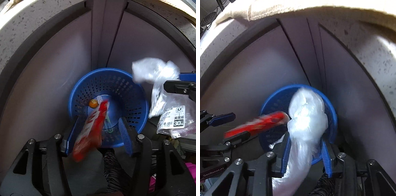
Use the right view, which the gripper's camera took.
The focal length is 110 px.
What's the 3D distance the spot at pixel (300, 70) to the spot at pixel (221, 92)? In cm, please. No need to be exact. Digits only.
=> 24
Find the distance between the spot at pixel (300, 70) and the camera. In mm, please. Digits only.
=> 319
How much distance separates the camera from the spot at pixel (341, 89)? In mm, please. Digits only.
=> 218
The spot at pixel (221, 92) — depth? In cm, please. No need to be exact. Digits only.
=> 23
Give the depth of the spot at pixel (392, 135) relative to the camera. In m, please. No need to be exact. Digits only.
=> 0.07
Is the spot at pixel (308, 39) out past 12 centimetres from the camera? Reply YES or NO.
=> YES
